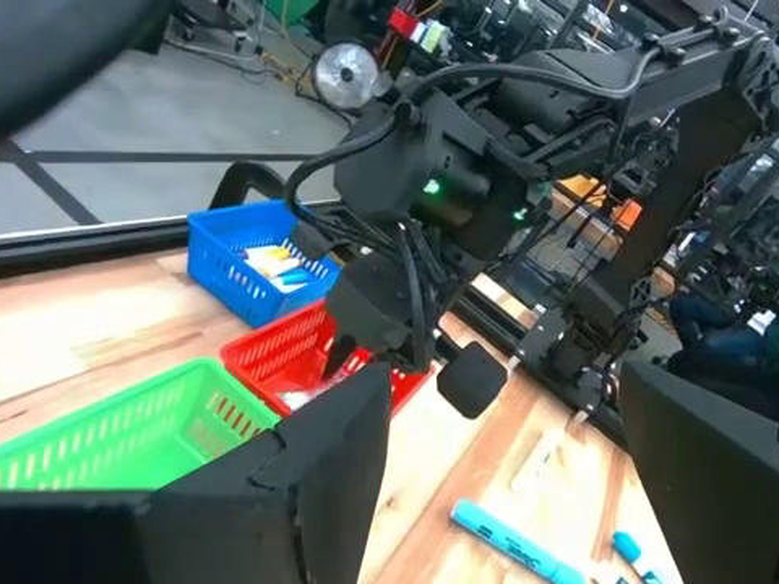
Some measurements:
how far left or right do the fingers have to go to be in line with the red basket at (276, 357) Left by 159 millimetres
To line the hand up with the blue marker at (471, 516), how far left or right, and how far up or down? Left by 4 millimetres / down by 243 millimetres
In the direction the gripper is pointing, how far off is the red basket at (276, 357)? About 278 millimetres
Should the end effector go left or right so it's aligned with the blue basket at (216, 257)? Left
